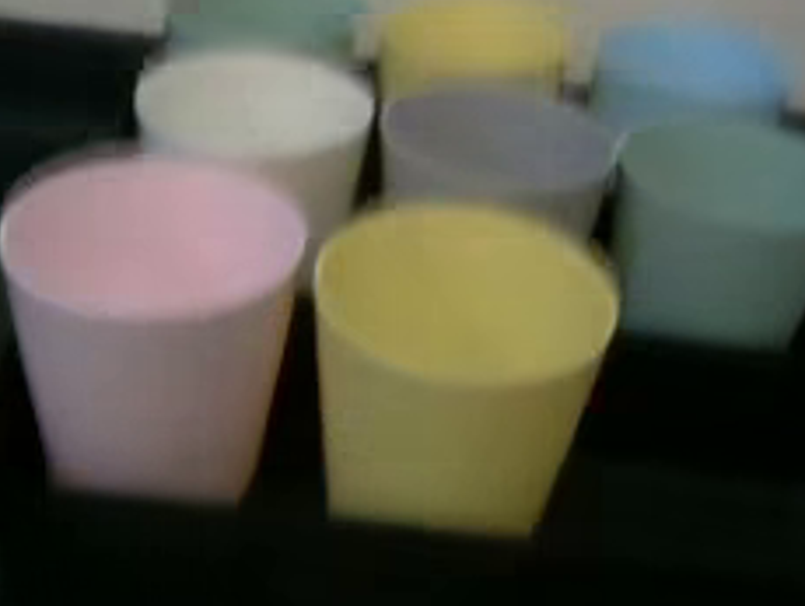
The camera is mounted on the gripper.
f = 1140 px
If a waterline drawn on the image rose steadily from its bottom edge, which of the teal cup at pixel (x=740, y=180) or the yellow cup at pixel (x=467, y=299) would it reach first?
Answer:
the yellow cup
A box must be placed so both the yellow cup at pixel (x=467, y=299) and the teal cup at pixel (x=740, y=180) are to its right in the image. Which one should it sit just beside, the yellow cup at pixel (x=467, y=299) or the teal cup at pixel (x=740, y=180)?
Answer:
the yellow cup
With columns numbered from the left edge, is the column shift that would bring the teal cup at pixel (x=740, y=180) to the centre positive or negative?
Answer:
negative
If this picture were rotated 90 degrees counterclockwise, which of the yellow cup at pixel (x=467, y=299) or the teal cup at pixel (x=740, y=180) would be further left?
Answer:
the teal cup
In a left-right mirrored copy of the photo, which side of the pink cup at pixel (x=148, y=243) is the yellow cup at pixel (x=467, y=299) on, right or left?
Answer:
left
When the pink cup at pixel (x=148, y=243) is dragged toward the photo's centre, which side of it leads, left or right?
Answer:
right
